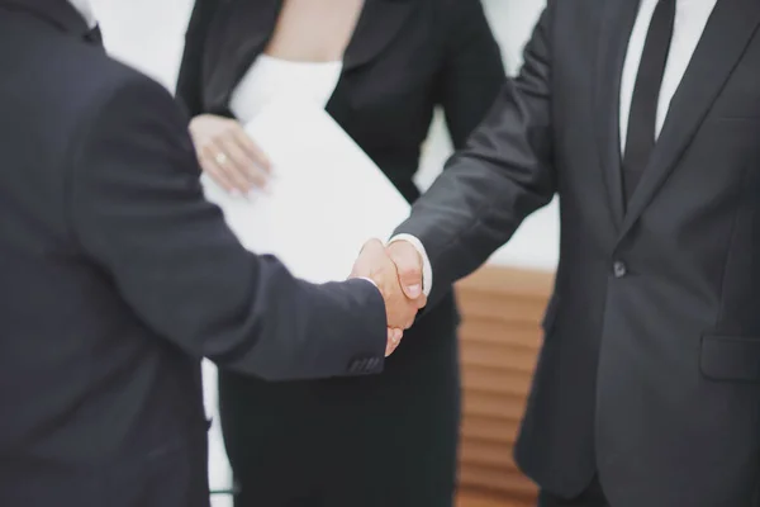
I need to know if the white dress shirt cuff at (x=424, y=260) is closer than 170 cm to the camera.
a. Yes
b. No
b. No

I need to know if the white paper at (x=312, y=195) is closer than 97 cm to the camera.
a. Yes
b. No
b. No

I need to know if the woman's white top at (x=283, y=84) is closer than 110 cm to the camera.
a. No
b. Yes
a. No

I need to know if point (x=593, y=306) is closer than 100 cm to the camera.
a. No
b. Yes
a. No

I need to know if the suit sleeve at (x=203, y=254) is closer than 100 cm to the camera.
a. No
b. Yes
a. No

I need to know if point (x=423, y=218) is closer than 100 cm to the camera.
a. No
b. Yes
a. No

